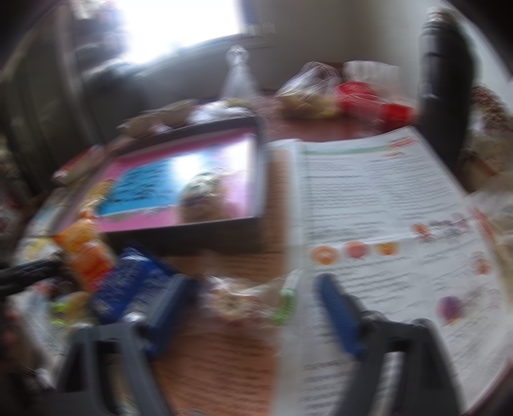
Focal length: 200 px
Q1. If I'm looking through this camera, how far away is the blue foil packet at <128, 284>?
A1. Maybe 105 millimetres.

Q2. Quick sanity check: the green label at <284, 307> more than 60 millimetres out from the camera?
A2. Yes.

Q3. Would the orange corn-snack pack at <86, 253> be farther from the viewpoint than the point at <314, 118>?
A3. No.

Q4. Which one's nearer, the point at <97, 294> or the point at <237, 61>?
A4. That's the point at <97, 294>.

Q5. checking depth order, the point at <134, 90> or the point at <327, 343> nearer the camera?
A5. Pretty sure it's the point at <327, 343>.

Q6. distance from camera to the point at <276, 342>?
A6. Roughly 106 millimetres from the viewpoint.

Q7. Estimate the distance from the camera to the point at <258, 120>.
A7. 275 millimetres or so.

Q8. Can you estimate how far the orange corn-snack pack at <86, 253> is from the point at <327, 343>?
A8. They're about 184 millimetres apart.

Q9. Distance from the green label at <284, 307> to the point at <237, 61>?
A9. Close to 521 millimetres.

